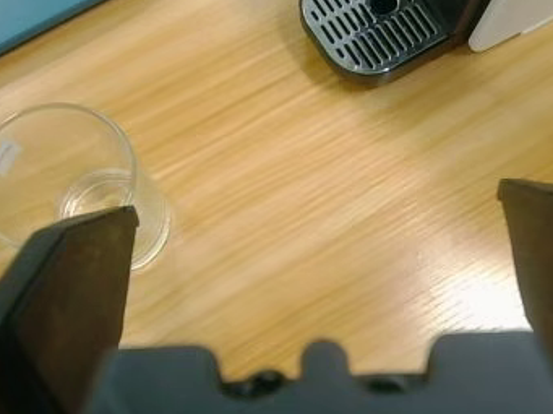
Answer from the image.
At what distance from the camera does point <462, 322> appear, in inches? 11.3 in
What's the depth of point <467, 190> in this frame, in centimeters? 30.9 cm
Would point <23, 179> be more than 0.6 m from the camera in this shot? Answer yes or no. No
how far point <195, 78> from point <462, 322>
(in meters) 0.234 m
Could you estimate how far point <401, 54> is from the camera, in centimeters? 31.0 cm
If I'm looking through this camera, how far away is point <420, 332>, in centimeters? 28.5 cm
